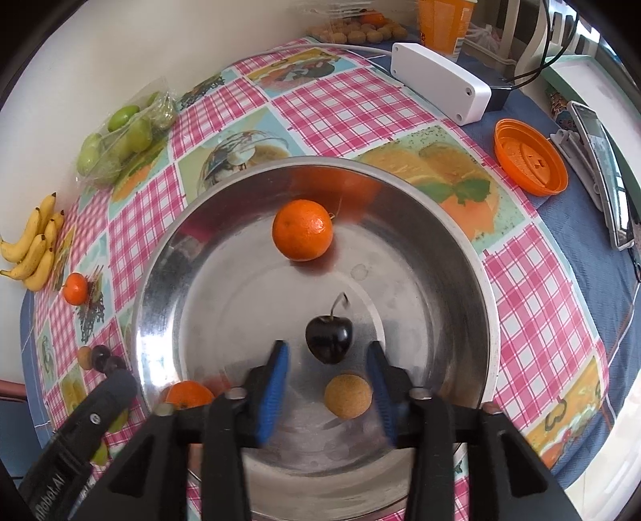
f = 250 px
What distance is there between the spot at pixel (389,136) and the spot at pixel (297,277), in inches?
5.6

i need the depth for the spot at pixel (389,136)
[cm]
17.8

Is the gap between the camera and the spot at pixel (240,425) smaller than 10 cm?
Yep.

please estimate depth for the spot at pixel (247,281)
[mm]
166

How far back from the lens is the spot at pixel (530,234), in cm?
14.0

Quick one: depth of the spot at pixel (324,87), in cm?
20.6

